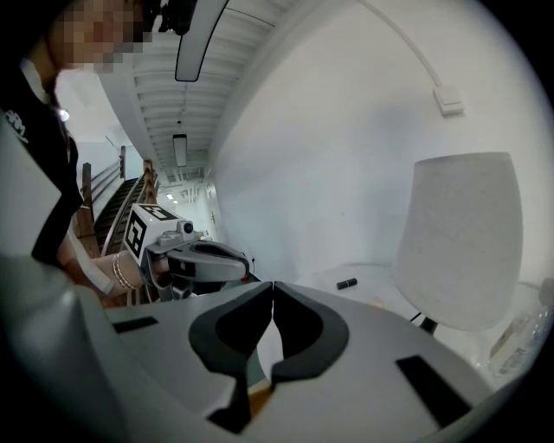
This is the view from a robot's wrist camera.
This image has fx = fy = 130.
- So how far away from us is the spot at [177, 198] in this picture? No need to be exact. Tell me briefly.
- Estimated at 4.26 metres.
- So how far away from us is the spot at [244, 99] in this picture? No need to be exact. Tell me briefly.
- Estimated at 1.11 metres.
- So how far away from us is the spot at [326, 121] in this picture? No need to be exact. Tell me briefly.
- Estimated at 0.54 metres.
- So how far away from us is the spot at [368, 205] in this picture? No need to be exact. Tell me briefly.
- Estimated at 0.49 metres.
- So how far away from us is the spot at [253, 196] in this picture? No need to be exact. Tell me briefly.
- Estimated at 1.37 metres.
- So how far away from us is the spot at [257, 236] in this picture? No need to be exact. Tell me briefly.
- Estimated at 1.49 metres.
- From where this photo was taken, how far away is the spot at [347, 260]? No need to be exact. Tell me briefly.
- 0.62 metres, roughly.
